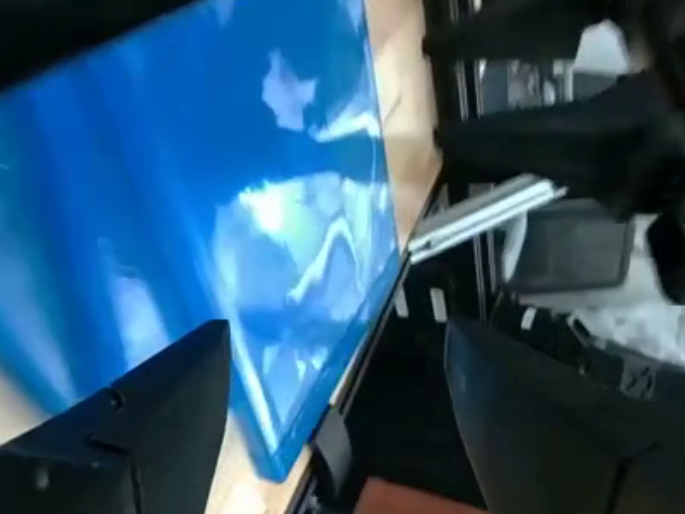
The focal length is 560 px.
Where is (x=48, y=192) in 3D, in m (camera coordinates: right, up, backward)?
(-0.073, 0.016, -0.130)

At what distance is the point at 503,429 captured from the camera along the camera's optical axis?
3.36 inches

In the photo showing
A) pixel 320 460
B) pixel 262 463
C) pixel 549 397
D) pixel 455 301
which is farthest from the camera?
pixel 455 301

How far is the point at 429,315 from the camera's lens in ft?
2.035

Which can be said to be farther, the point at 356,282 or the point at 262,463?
the point at 356,282

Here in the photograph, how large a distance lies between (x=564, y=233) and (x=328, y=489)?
223.4 cm

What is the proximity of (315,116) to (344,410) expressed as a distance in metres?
0.200

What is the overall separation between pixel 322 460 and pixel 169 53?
0.241 metres

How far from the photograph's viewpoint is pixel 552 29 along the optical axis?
245mm

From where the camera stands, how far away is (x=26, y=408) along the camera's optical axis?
14.2 cm

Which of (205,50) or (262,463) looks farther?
(262,463)

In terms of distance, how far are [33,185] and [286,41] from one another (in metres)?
0.088

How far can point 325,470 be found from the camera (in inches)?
12.20

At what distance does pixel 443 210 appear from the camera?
0.493 metres

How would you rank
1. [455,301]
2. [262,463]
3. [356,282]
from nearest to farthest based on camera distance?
[262,463]
[356,282]
[455,301]

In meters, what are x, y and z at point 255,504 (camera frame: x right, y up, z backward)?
(-0.041, -0.115, -0.255)

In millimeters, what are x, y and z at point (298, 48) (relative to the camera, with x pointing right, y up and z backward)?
(-15, 68, -178)

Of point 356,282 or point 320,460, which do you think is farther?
point 320,460

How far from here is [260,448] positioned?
7.43 inches

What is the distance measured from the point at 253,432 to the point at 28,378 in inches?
2.94

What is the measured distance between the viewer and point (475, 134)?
224mm

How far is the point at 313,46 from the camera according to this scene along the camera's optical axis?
186 millimetres

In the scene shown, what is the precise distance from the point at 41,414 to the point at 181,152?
0.267 ft
